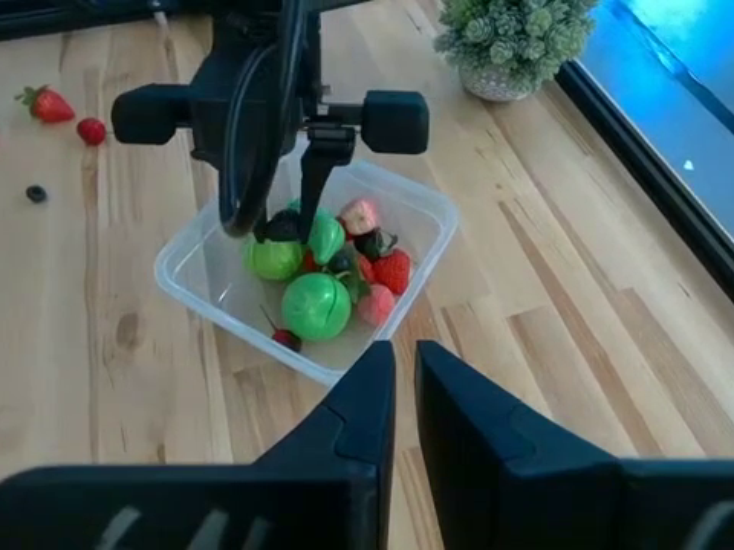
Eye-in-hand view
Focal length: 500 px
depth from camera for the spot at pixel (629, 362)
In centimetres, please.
38.9 cm.
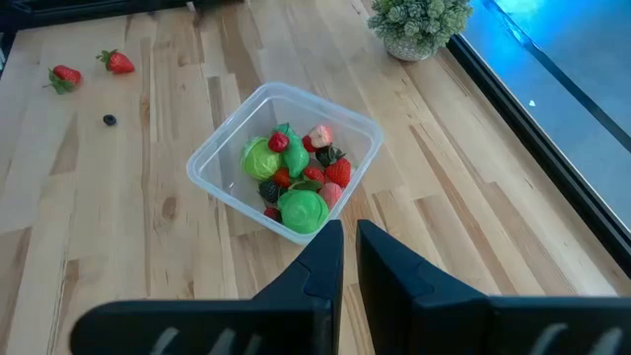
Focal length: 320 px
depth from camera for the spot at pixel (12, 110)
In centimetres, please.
47.8 cm.
